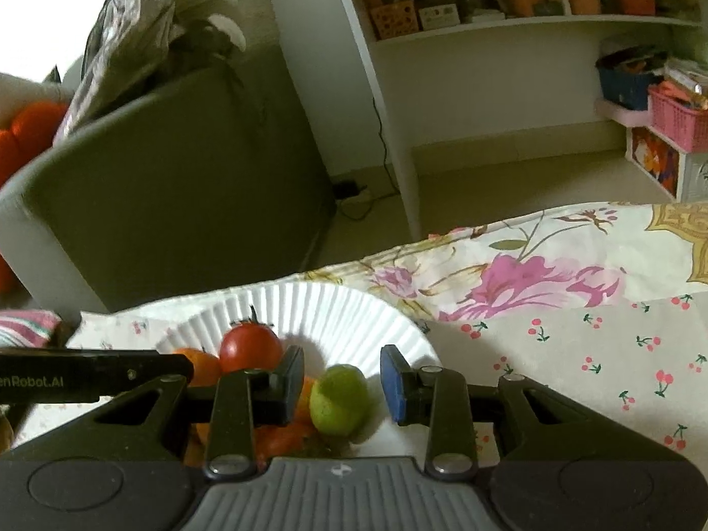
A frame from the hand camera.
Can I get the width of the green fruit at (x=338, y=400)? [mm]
approx. 27 millimetres
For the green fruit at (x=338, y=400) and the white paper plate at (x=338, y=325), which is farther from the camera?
the white paper plate
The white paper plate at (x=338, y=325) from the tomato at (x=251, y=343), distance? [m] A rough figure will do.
approx. 0.05 metres
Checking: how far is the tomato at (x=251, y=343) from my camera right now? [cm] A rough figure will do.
approx. 20 centimetres
